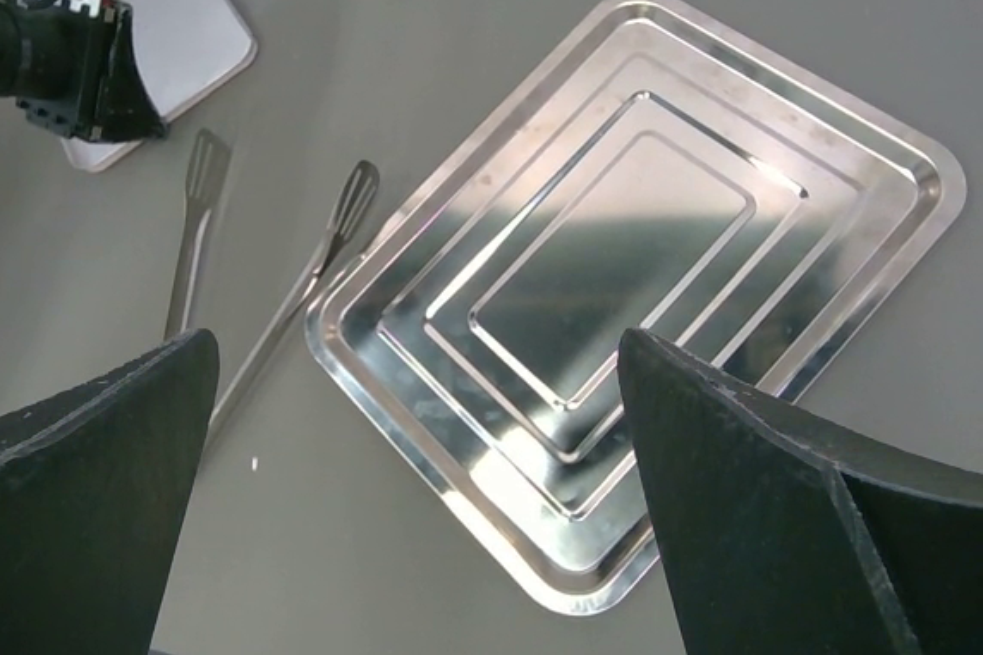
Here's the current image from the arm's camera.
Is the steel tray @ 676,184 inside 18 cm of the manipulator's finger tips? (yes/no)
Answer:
no
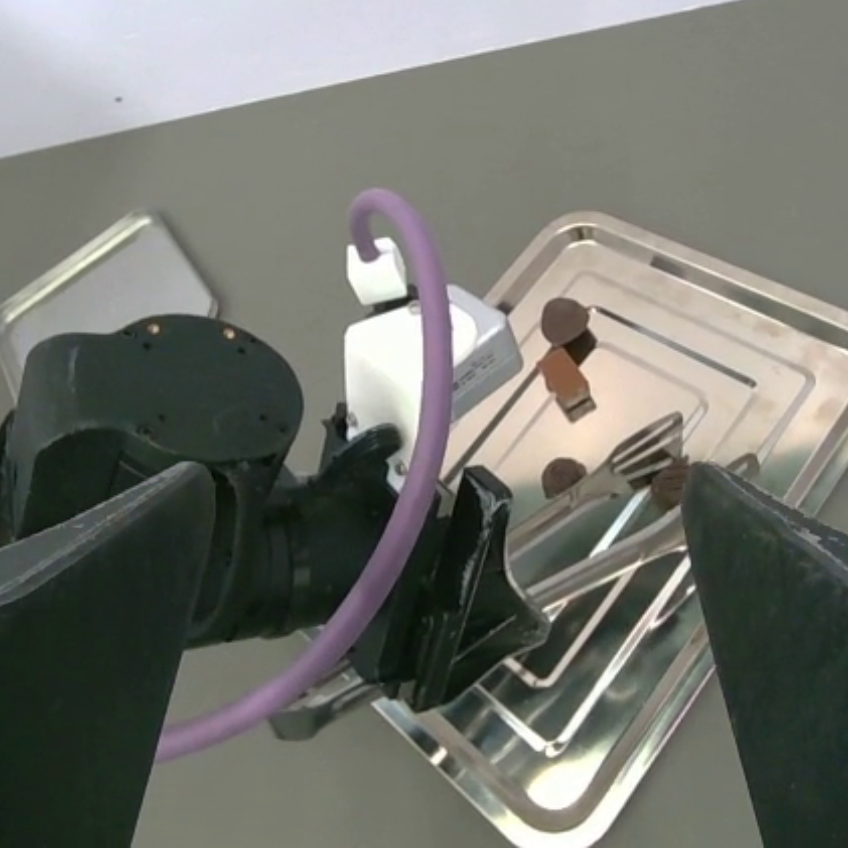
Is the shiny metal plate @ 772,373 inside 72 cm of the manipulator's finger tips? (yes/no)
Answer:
yes
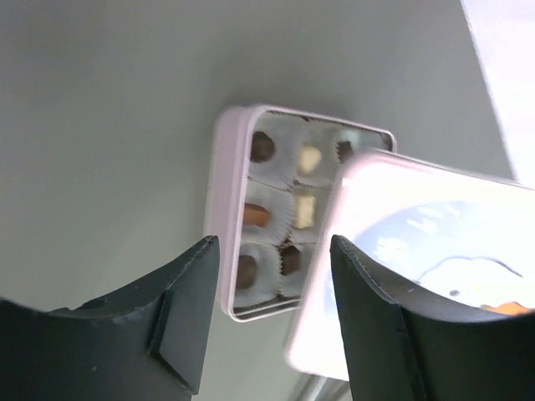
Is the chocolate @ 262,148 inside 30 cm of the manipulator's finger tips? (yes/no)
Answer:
yes
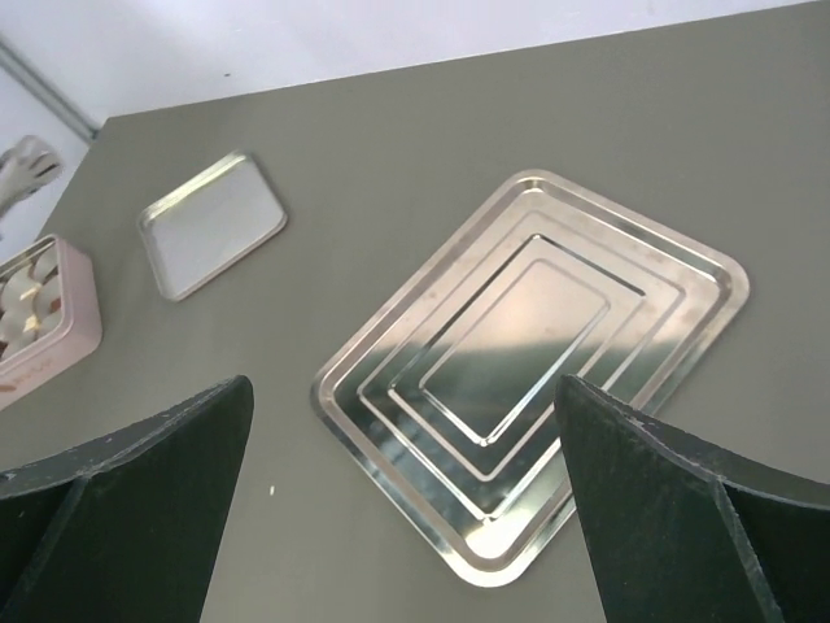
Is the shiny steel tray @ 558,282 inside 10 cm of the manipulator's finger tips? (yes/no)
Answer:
no
